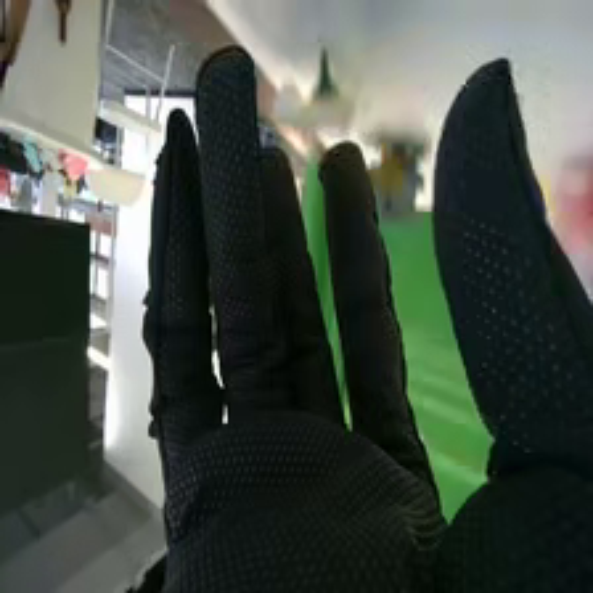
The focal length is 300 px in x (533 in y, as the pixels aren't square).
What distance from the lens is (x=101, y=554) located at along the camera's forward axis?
2.426 m

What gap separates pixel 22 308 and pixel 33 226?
10.3 centimetres

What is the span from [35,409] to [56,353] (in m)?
0.078

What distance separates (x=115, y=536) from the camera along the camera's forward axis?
259.0cm

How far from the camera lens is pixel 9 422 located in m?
0.622

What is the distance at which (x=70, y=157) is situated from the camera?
63.1 cm

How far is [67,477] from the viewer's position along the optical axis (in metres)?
0.730

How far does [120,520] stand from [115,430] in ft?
2.551

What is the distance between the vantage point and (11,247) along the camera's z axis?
2.020ft

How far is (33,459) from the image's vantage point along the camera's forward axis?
2.174ft

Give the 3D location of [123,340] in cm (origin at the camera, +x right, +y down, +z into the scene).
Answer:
(-198.2, 29.1, 334.2)

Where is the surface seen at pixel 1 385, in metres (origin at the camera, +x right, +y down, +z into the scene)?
(-0.609, 0.105, 0.608)

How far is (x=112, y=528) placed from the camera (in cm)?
264.9

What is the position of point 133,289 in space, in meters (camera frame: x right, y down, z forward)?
(-1.847, -0.027, 3.317)

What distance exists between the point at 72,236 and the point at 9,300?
15.3 centimetres

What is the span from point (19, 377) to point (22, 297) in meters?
0.096

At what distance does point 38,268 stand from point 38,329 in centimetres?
7.7

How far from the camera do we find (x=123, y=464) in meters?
3.248
